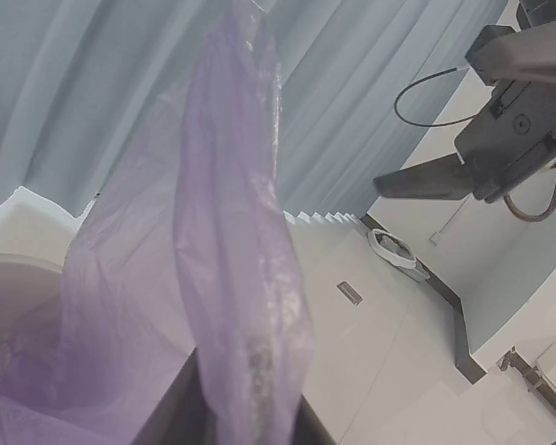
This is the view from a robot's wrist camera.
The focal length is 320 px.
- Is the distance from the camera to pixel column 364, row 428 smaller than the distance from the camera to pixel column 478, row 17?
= Yes
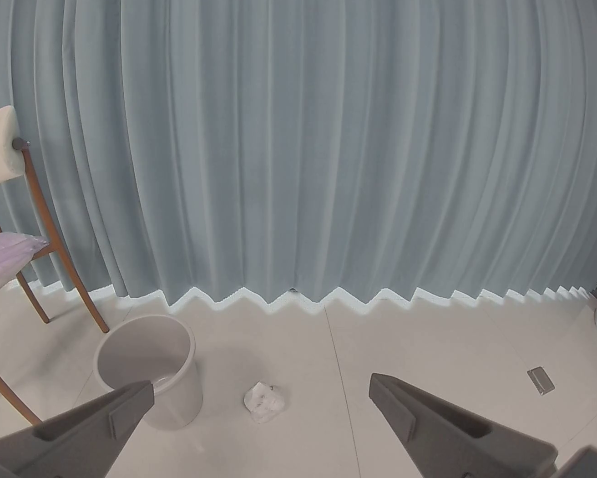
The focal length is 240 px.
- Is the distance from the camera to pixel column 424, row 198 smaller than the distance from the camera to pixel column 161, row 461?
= No
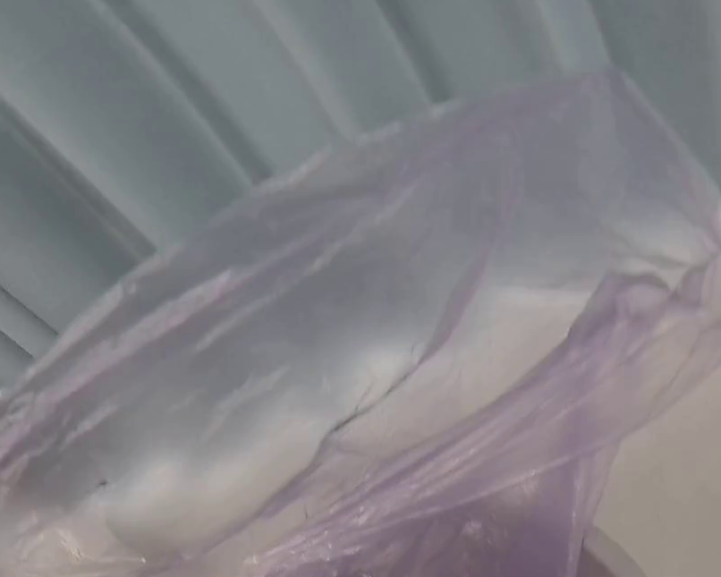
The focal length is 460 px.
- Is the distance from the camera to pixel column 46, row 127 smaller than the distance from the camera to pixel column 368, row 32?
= Yes
